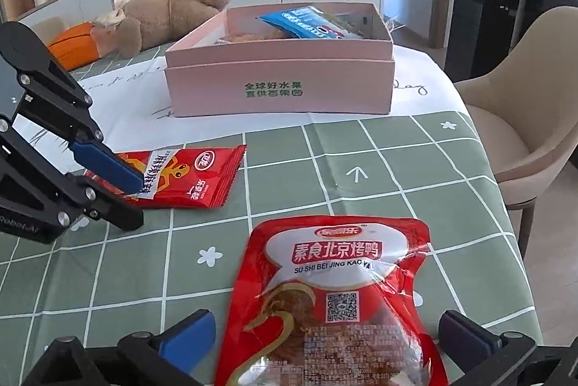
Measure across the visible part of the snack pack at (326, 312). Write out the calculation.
Real size ≈ 7.9 cm
Endpoints: (228, 314), (416, 311)
Apparent size = √((416 - 228)² + (314 - 311)²) = 188 px
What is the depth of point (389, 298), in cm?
13.0
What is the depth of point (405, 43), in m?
2.784
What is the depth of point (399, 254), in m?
0.159
